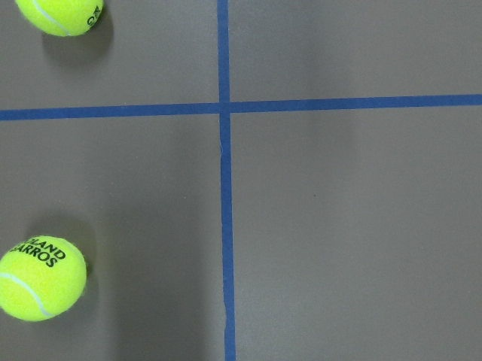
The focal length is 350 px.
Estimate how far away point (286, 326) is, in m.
0.323
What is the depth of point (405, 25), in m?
0.321
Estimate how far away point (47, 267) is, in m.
0.270
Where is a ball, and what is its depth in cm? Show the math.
Pixel: (44, 270)
Opposite edges: (43, 235), (43, 320)
Apparent size = 320 - 235 = 85 px
Physical size ≈ 6.7 cm
Depth = focal length * physical size / apparent size = 350 * 6.7 / 85 = 27.6 cm
